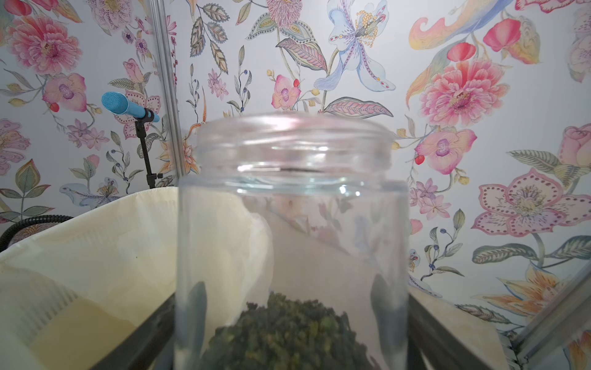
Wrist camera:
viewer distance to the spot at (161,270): 36.0 cm.
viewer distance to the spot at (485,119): 40.6 cm.
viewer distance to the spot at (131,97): 71.8 cm.
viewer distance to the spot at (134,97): 72.7 cm.
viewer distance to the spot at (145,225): 33.9 cm.
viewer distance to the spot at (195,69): 73.2 cm.
